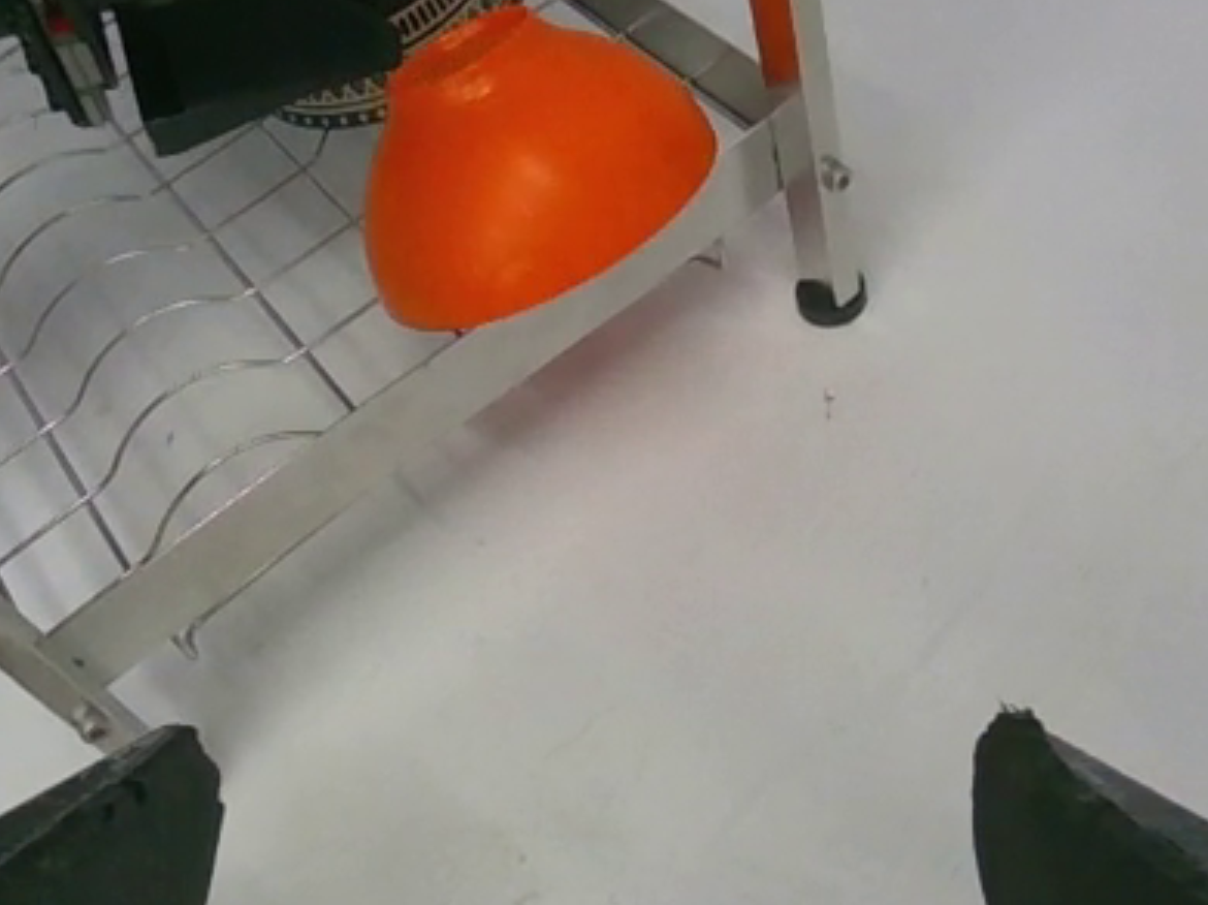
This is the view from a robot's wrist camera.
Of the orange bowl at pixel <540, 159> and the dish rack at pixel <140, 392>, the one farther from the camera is the dish rack.
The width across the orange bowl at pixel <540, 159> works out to 3.9 inches.
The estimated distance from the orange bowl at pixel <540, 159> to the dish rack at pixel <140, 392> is 6.4 inches.
